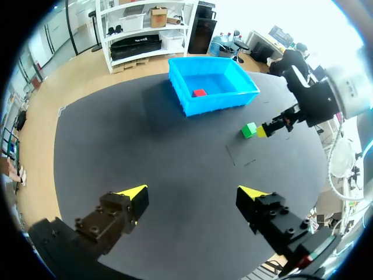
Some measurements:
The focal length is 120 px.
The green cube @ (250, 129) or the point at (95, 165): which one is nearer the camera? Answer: Comparing the green cube @ (250, 129) with the point at (95, 165), the nearer to the camera is the point at (95, 165).
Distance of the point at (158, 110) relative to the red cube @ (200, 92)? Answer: Measured in 3D, the distance from the red cube @ (200, 92) to the point at (158, 110) is 11.5 cm.
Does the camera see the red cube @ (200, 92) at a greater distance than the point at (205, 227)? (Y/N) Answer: Y.
